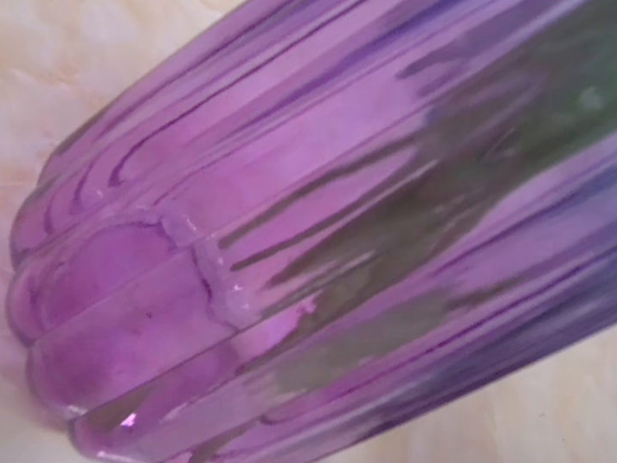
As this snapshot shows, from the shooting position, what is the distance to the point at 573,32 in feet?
0.263

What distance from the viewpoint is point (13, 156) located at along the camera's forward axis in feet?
0.556

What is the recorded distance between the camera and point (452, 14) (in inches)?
3.35

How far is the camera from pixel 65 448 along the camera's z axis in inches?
5.82

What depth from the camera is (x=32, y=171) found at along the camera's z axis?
0.172 meters

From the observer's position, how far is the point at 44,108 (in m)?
0.184

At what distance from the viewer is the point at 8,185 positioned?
164 millimetres

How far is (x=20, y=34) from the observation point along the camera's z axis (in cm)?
18.8

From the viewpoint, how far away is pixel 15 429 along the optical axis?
14.0 centimetres
